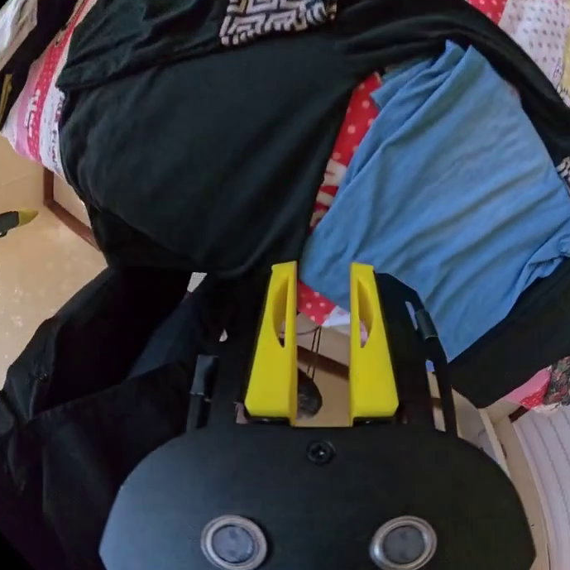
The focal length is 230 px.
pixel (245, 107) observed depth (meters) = 0.146
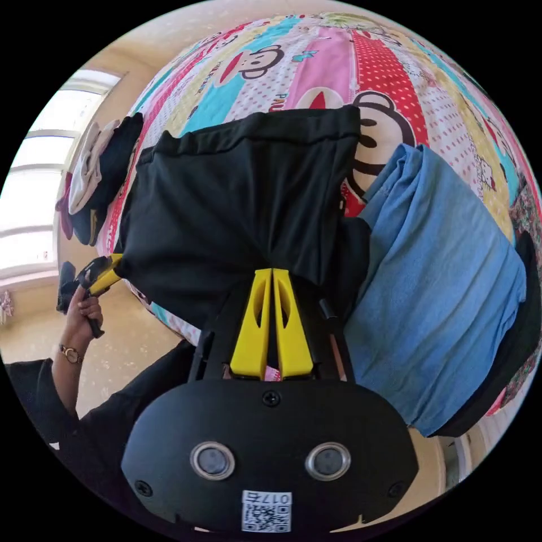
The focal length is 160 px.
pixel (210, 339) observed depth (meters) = 0.072
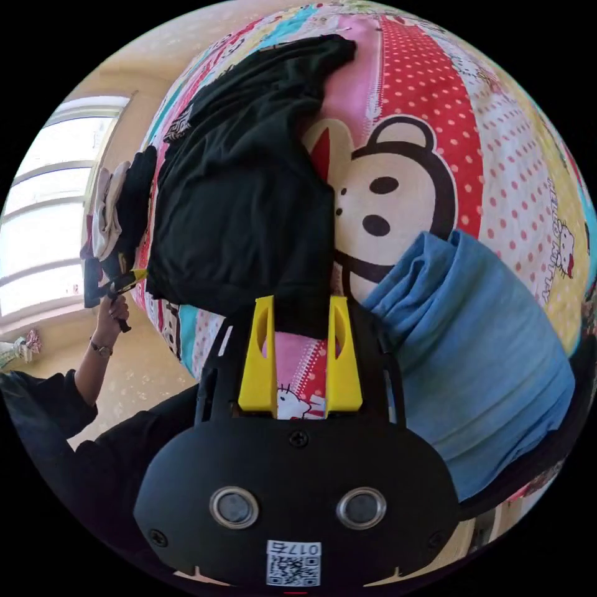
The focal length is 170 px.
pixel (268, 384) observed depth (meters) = 0.067
